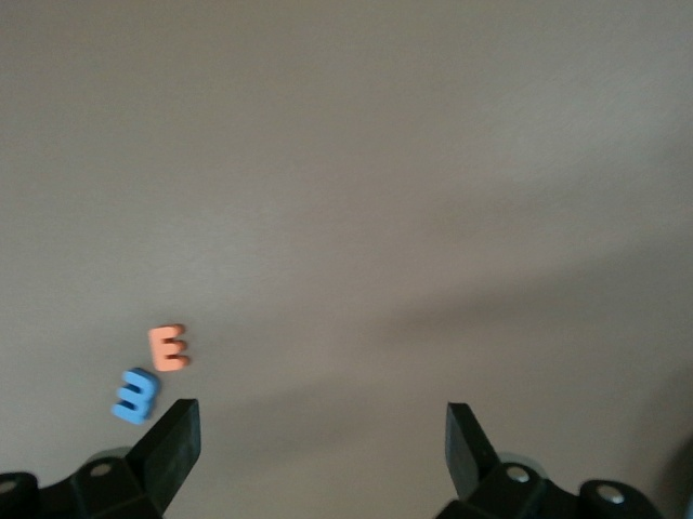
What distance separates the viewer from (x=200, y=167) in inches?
11.46

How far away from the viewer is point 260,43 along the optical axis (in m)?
0.280

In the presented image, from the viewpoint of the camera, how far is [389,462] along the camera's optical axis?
29.2cm

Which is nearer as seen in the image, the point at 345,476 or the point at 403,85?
the point at 403,85

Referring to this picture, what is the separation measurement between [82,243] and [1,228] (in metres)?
0.067

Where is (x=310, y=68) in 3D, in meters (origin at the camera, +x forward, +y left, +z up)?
(0.278, 0.026, 0.130)

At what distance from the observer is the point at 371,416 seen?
291mm

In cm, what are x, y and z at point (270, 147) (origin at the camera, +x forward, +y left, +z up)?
(28.5, 5.4, 7.9)

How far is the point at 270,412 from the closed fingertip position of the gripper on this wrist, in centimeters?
15.0

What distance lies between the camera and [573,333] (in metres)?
0.272

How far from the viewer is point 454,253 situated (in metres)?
0.276

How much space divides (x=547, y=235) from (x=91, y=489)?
26.4 cm

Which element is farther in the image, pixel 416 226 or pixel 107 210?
pixel 107 210

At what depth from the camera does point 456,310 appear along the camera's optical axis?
0.915 feet

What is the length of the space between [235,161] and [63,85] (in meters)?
0.139

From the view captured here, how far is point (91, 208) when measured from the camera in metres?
0.303

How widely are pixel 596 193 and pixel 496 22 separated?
0.125 metres

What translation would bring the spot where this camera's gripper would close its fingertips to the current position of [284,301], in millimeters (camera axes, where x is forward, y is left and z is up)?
(128, 35, 37)

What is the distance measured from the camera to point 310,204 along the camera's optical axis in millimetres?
285

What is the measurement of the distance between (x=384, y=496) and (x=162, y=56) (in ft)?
1.132

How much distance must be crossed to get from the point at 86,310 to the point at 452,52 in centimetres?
31.6

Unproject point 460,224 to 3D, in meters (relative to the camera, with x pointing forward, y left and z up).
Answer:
(0.274, -0.072, 0.026)

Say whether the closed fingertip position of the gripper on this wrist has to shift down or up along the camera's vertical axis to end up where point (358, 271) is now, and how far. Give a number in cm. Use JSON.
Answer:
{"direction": "up", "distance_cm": 5.7}

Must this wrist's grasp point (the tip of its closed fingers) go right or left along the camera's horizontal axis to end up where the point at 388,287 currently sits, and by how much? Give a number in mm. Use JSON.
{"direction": "right", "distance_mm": 36}

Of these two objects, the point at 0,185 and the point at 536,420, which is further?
the point at 0,185
